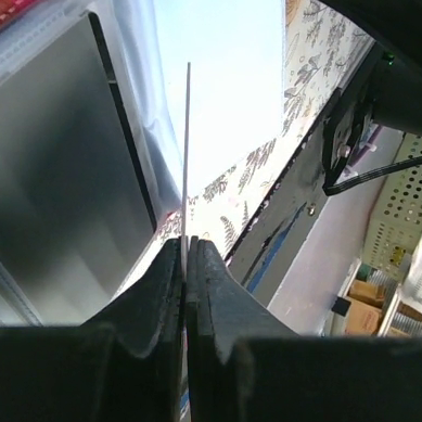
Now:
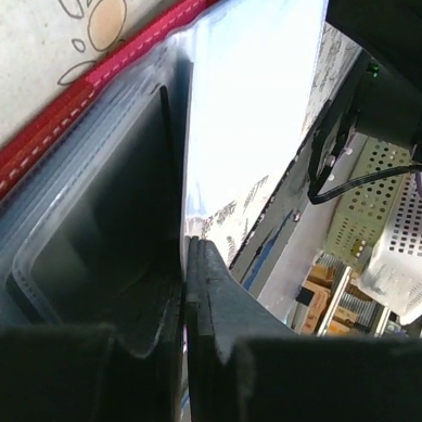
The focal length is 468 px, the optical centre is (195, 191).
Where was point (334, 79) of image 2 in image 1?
[343, 66]
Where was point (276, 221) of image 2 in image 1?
[286, 213]
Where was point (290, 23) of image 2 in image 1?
out of view
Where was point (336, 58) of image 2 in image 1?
[341, 42]
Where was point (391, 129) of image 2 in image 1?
[410, 118]
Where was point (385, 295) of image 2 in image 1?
out of view
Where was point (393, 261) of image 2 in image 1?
out of view
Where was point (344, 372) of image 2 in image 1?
on the gripper
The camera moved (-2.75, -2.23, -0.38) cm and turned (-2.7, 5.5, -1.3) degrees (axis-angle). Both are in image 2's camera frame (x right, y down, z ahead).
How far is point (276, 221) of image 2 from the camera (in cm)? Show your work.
Match in image 1: (286, 213)
Lens distortion: small
With the camera's turn undone = (286, 213) rotated by (2.7, -5.5, 1.3) degrees = (240, 192)
Shift in x = 240 - 276 = -36 px
Pixels from centre = 240 - 195 = 45 px
Depth = (focal length · move right - pixels from centre · move ahead) / shift = (468 · (-2.75) - 45 · (-0.38)) / (-36) = (-1287 - (-17.1)) / (-36) = -1269.9 / (-36) = 35.3 cm
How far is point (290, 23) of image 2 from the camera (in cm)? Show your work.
Match in image 1: out of view, so can't triangulate
Estimated depth ≈ 14.8 cm
